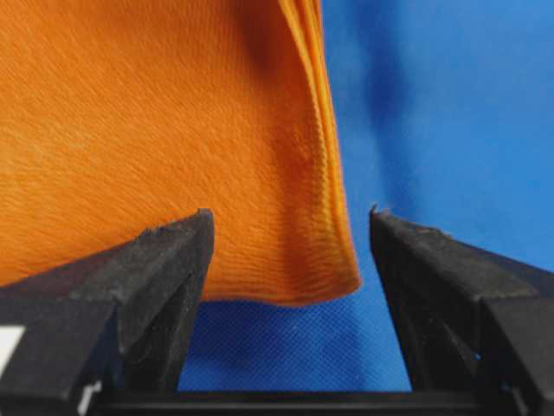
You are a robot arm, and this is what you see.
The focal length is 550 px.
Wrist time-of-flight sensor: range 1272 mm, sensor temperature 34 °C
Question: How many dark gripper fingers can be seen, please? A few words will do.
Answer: Two fingers.

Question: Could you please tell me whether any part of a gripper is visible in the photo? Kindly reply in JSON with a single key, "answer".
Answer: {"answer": "yes"}

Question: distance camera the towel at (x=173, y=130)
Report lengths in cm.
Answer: About 20.9 centimetres.

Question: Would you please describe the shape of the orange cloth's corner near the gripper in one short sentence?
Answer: The corner is roughly a right angle with a slightly rounded tip.

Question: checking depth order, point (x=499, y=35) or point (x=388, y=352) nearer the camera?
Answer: Point (x=388, y=352).

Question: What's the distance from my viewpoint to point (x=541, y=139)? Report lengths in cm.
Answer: About 22.3 centimetres.

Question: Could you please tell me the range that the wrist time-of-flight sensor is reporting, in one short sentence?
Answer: The wrist time-of-flight sensor is reporting a range of 1272 mm.

